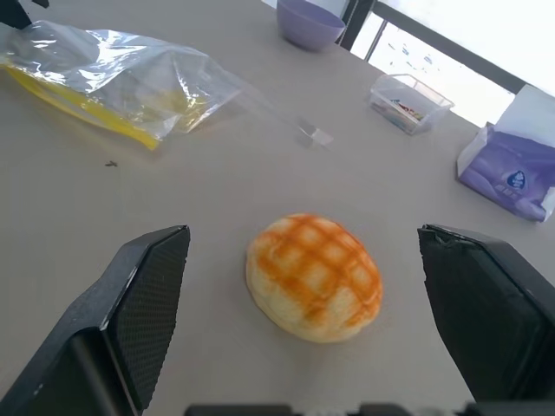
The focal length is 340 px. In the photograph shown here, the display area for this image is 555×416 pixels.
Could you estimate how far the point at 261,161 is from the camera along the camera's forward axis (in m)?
0.333

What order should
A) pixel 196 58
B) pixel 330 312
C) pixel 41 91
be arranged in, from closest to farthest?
pixel 330 312, pixel 41 91, pixel 196 58

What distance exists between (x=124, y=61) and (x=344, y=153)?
24.9 centimetres

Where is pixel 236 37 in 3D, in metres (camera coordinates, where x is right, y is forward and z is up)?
(-0.062, 0.558, 0.284)

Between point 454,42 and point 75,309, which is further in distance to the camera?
point 454,42

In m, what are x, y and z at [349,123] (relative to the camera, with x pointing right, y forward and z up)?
(0.105, 0.471, 0.119)

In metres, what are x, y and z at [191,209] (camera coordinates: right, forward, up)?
(-0.063, 0.260, 0.000)

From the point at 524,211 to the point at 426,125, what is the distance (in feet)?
0.582

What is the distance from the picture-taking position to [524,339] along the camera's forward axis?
0.199 feet

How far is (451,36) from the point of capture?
2.692ft

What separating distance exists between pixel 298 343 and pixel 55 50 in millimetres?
333

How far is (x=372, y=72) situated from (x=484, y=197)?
0.354m

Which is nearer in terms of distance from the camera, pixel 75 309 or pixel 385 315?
pixel 75 309

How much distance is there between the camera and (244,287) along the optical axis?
0.755 ft

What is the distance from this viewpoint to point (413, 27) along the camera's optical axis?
0.863 m

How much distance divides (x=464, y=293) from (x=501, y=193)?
427mm

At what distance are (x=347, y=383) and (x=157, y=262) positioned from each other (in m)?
0.172

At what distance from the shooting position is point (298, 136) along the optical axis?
39.3 centimetres

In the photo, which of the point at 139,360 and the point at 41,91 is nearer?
the point at 139,360

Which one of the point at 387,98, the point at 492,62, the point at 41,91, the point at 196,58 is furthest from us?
the point at 492,62

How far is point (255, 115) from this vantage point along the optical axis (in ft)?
1.288

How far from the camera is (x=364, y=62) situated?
0.707 metres

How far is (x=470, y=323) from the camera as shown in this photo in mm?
75
